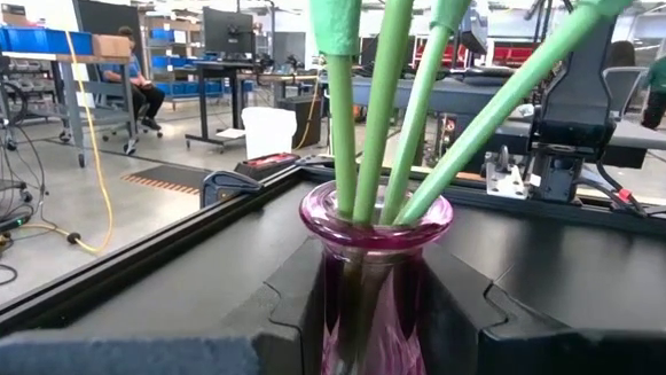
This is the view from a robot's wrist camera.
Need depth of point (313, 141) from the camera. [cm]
366.4
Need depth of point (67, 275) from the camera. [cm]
27.5
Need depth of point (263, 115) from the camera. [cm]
294.7
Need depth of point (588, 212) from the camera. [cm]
45.8
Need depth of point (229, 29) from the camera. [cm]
370.5
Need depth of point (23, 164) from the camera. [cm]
302.2
